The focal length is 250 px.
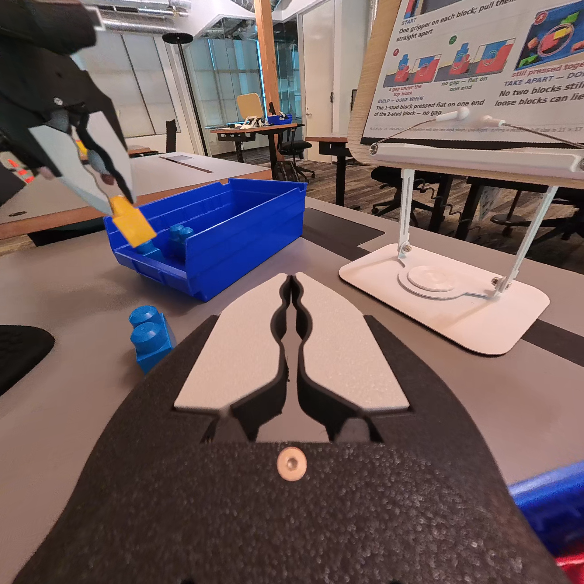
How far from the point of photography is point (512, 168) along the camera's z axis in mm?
205

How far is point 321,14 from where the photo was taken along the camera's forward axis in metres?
4.177

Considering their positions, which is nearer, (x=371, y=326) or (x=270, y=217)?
(x=371, y=326)

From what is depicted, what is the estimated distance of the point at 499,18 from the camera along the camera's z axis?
0.691 feet

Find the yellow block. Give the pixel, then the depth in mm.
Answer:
(132, 226), 302 mm

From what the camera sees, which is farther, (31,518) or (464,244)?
(464,244)

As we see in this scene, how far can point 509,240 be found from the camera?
1.887m

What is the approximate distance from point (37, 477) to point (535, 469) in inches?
14.29

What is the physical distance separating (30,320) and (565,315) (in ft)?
2.267

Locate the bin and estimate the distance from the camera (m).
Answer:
(240, 252), 0.374 m

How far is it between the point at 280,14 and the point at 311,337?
716.0cm

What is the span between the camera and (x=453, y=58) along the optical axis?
0.240 meters

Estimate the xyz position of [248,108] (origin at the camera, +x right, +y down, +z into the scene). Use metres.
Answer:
(-0.523, -2.205, 2.939)

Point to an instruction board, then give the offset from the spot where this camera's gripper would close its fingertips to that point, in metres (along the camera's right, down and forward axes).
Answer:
[474, 79], offset (0.169, -0.189, 0.084)

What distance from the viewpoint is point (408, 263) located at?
1.245 feet

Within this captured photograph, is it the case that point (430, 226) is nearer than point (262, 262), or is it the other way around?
point (262, 262)

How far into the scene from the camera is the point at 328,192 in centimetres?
343.4

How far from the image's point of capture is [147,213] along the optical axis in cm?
43.9

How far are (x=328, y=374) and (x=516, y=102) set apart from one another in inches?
11.33

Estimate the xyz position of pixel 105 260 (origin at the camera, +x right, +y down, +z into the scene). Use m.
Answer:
(-0.379, -0.064, 0.498)
